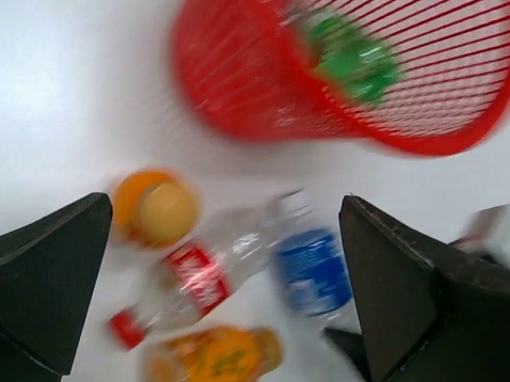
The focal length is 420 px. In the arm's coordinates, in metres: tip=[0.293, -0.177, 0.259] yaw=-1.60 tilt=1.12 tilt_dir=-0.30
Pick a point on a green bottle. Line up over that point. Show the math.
Green bottle: pixel (353, 59)
Where the gripper would land: (97, 216)
Error right in the image: about 0.181 m
Error up in the image: about 0.134 m
Image right, in the arm's axes = (cos(yaw), sin(yaw)) = (cos(-1.60), sin(-1.60)) = (-0.029, -1.000)
Image up, in the arm's axes = (-sin(yaw), cos(yaw)) = (1.000, -0.029)
Move = error right * image right + error up * image up = 0.181 * (-0.029, -1.000) + 0.134 * (1.000, -0.029) = (0.129, -0.185) m
Target = tip + move = (0.293, -0.177) + (0.129, -0.185) = (0.422, -0.362) m
Length of the move = sqrt(0.129^2 + (-0.185)^2) = 0.226 m
Lined up already (within 0.02 m)? 0.226 >= 0.02, so no
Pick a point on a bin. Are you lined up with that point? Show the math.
Bin: pixel (364, 25)
Where the gripper would land: (97, 216)
Error right in the image: about 0.222 m
Error up in the image: about 0.187 m
Image right, in the arm's axes = (cos(yaw), sin(yaw)) = (cos(-1.60), sin(-1.60)) = (-0.029, -1.000)
Image up, in the arm's axes = (-sin(yaw), cos(yaw)) = (1.000, -0.029)
Move = error right * image right + error up * image up = 0.222 * (-0.029, -1.000) + 0.187 * (1.000, -0.029) = (0.181, -0.227) m
Target = tip + move = (0.293, -0.177) + (0.181, -0.227) = (0.474, -0.404) m
Length of the move = sqrt(0.181^2 + (-0.227)^2) = 0.290 m
Lined up (within 0.02 m)? 0.290 >= 0.02, so no
